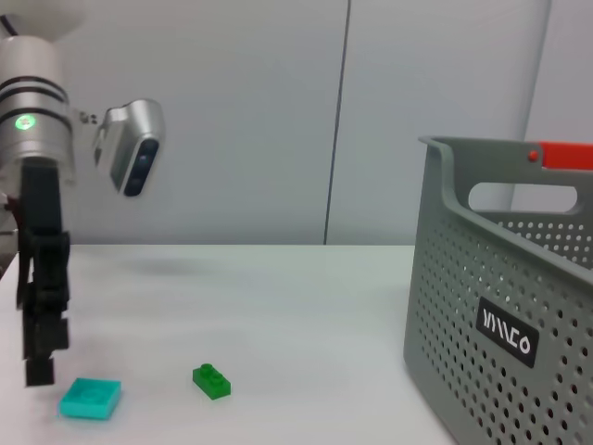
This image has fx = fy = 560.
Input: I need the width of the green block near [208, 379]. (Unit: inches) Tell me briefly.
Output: Just about 0.7 inches.
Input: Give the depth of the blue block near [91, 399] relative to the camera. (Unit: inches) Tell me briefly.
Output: It's about 15.4 inches away.
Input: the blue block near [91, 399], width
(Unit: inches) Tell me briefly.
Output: 1.4 inches, roughly.
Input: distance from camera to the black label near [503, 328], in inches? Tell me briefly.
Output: 12.9 inches from the camera.
